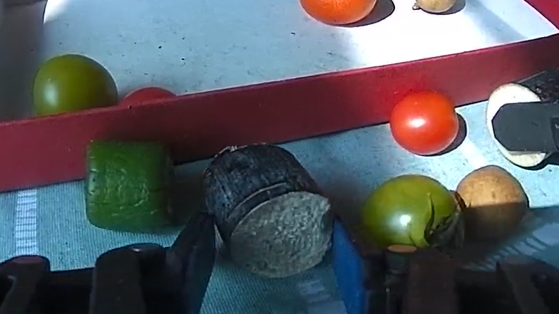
### Width of the red tomato seen at (423, 121) please. Answer in a sentence.
The physical width of the red tomato seen at (423, 121) comes out to 2.8cm.

